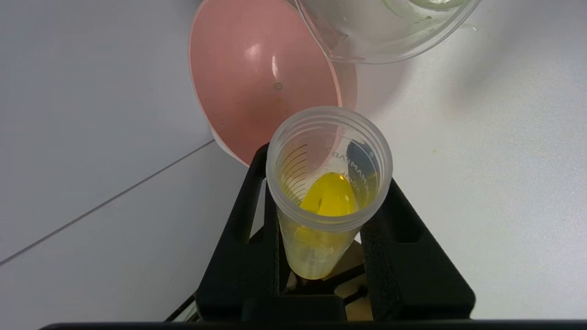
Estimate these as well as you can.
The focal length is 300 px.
Q: Does the spot at x=176, y=57 appear deeper in the image than the spot at x=513, y=88? Yes or no?
A: yes
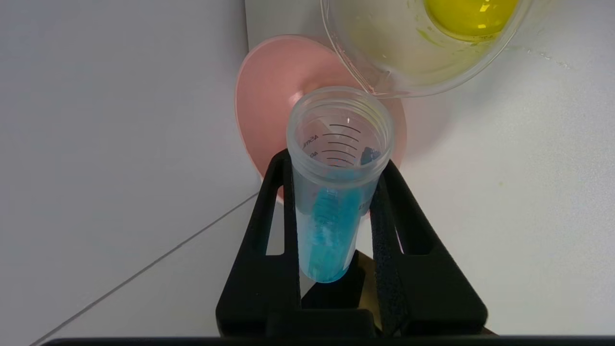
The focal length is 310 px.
Q: Does the spot at x=34, y=116 appear deeper in the image than the spot at x=213, y=174? Yes or no?
A: no
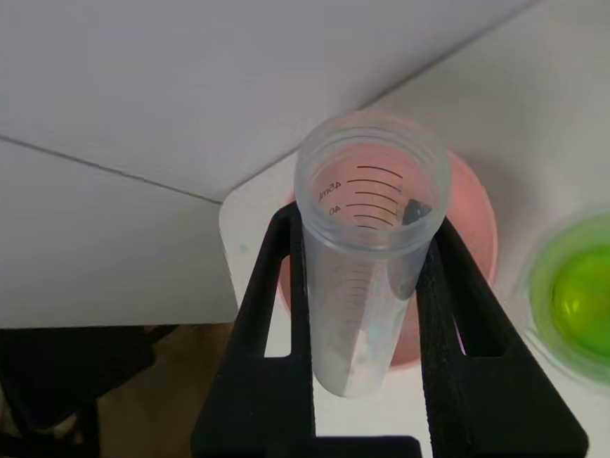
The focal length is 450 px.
Q: Does the spot at x=8, y=428 appear deeper in the image than the spot at x=606, y=139? Yes or no?
A: yes
